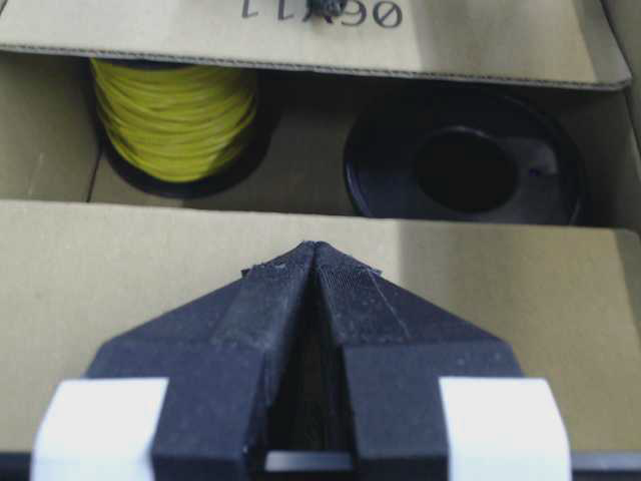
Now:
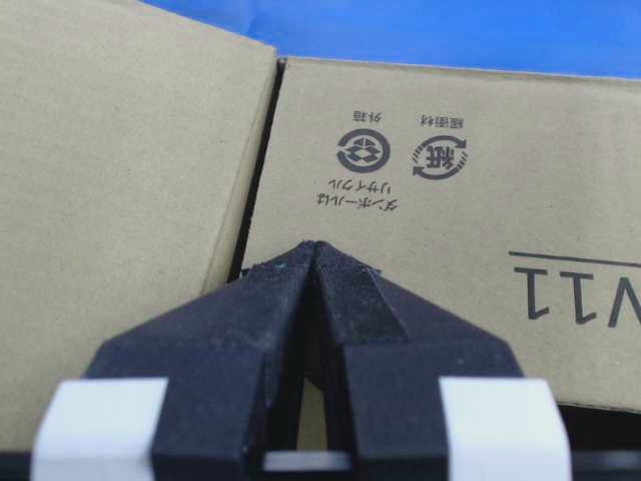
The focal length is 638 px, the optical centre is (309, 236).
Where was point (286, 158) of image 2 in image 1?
out of view
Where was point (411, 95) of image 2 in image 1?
out of view
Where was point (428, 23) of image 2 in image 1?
out of view
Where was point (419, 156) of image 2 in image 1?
out of view
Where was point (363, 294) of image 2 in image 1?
on the gripper
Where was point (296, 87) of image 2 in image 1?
out of view
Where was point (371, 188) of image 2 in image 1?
out of view
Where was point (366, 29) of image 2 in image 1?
out of view
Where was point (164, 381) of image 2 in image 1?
on the gripper
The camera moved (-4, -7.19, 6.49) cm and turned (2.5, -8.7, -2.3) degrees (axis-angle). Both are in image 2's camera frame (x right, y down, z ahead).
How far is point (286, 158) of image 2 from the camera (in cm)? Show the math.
Same point in image 1: out of view, so can't triangulate
Depth by eye ≈ 18.3 cm
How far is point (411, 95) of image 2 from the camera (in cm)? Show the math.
Same point in image 1: out of view, so can't triangulate
Depth by eye ≈ 18.9 cm
